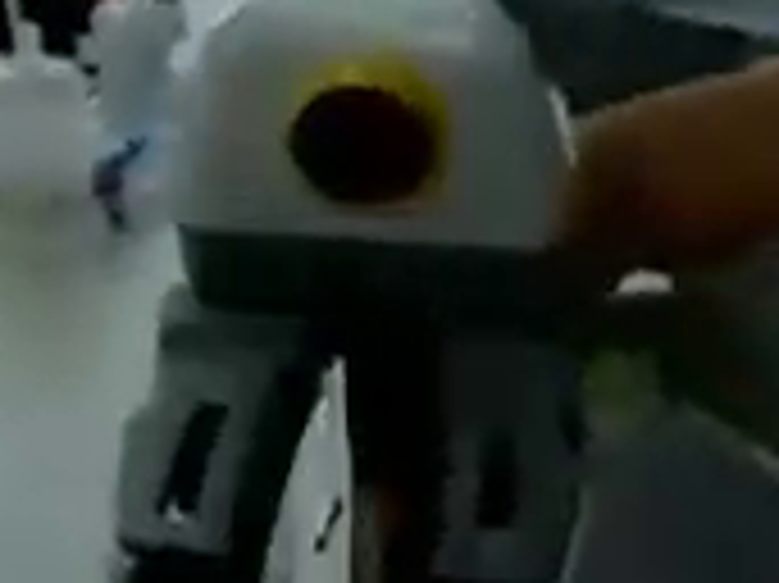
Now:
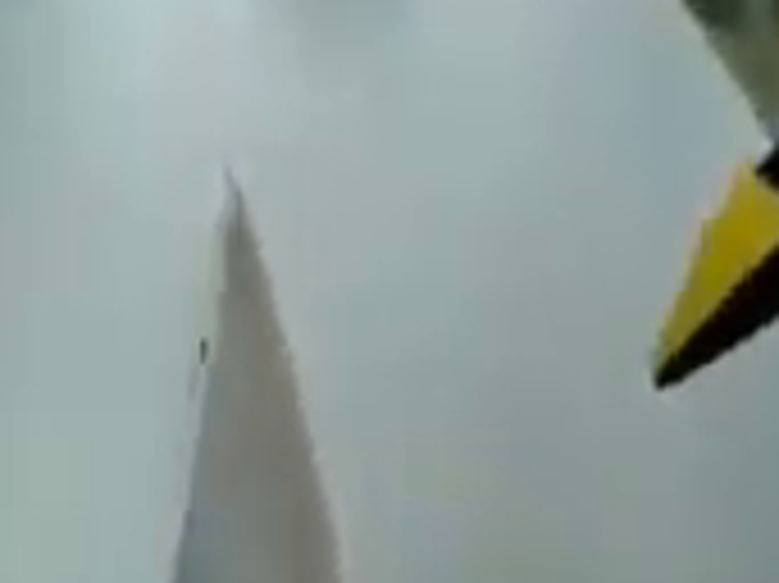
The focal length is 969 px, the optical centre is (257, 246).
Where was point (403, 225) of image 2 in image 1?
out of view
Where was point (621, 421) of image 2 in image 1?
out of view
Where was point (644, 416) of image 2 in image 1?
out of view
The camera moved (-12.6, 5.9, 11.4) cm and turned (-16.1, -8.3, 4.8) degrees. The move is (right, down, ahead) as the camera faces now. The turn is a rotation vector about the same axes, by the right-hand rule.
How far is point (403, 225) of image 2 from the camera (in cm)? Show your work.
Same point in image 1: out of view, so can't triangulate
Depth by eye ~ 37.5 cm
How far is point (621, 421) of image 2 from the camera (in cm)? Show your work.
Same point in image 1: out of view, so can't triangulate
Depth by eye ~ 29.6 cm
